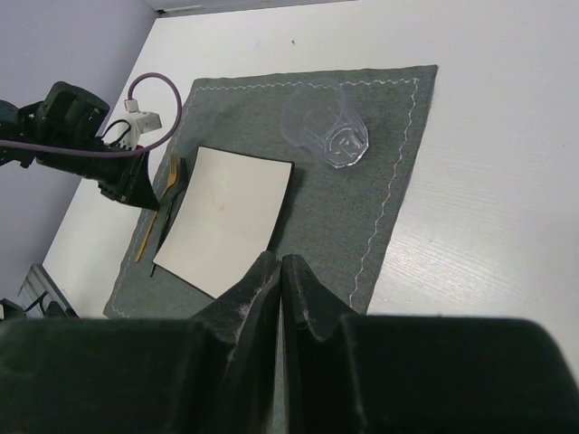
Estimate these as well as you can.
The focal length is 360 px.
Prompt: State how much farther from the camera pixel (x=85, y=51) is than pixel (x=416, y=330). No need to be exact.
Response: 83cm

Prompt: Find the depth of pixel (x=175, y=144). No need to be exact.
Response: 69cm

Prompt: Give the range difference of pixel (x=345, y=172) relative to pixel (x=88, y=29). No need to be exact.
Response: -40cm

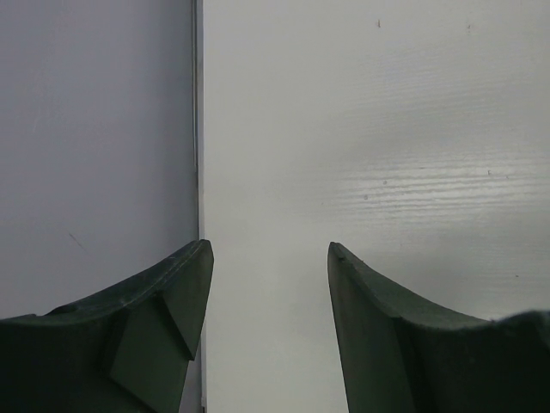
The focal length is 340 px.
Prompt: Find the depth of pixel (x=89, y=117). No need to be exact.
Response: 30cm

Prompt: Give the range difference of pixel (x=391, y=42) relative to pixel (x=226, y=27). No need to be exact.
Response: -8cm

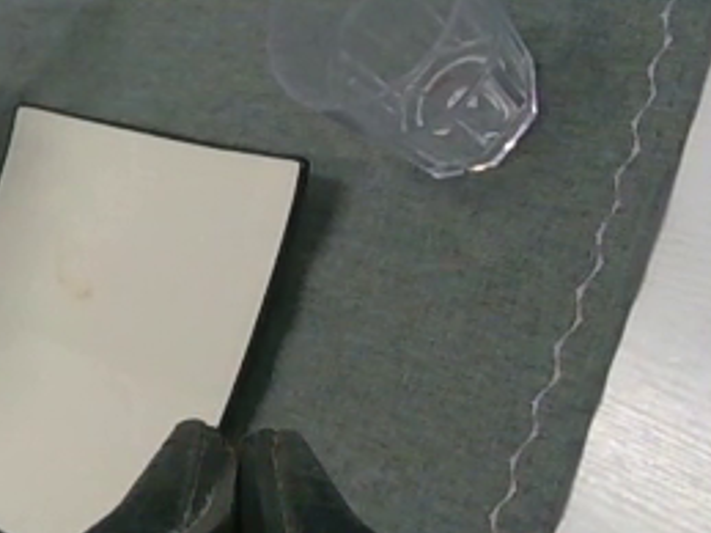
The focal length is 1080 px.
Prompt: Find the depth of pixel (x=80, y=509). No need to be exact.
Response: 50cm

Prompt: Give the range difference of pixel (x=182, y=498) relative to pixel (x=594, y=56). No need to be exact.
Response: -33cm

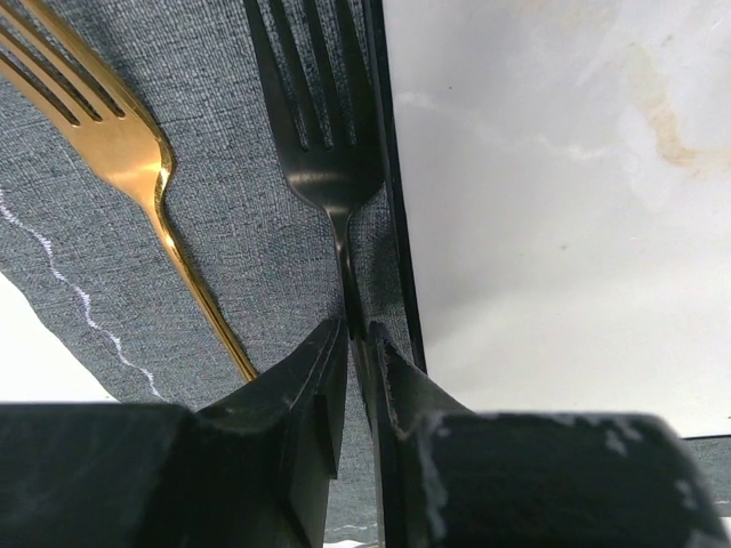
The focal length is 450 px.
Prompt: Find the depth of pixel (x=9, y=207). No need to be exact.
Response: 13cm

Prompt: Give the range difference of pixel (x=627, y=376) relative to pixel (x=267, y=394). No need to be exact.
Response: 8cm

